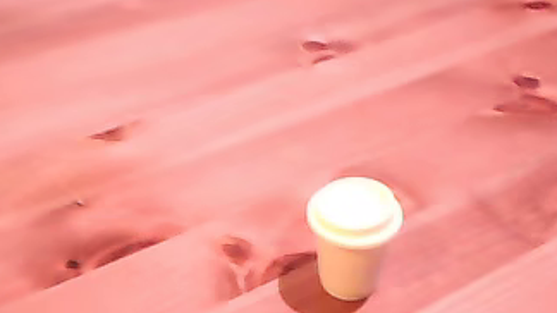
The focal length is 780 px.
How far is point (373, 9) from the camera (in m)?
0.521
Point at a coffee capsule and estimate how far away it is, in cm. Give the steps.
Position in the image: (355, 236)
Edges: (355, 177), (355, 301)
Span in pixels = 301 - 177 = 124 px
Physical span ≈ 5.1 cm
Depth = focal length · physical span / span in pixels = 780 · 5.1 / 124 = 32.1 cm
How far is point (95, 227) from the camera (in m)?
0.347
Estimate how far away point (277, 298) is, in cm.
31.8
